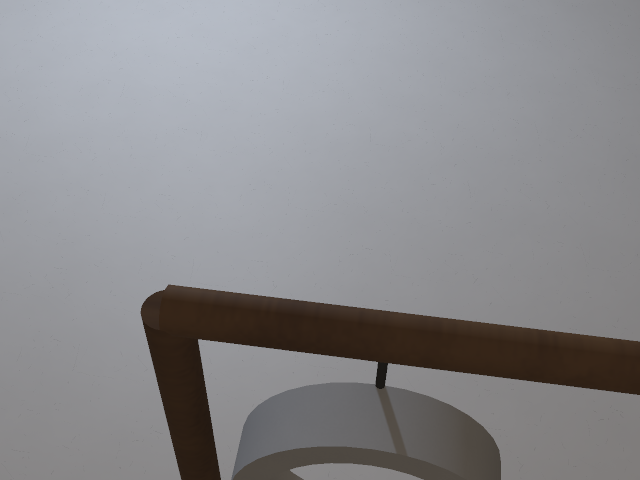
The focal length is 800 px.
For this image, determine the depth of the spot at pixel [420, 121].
approx. 41.6 inches
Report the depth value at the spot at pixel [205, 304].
approx. 9.7 inches
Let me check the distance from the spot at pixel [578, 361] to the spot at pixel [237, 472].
approx. 4.8 inches
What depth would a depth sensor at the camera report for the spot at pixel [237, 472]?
approx. 11.0 inches
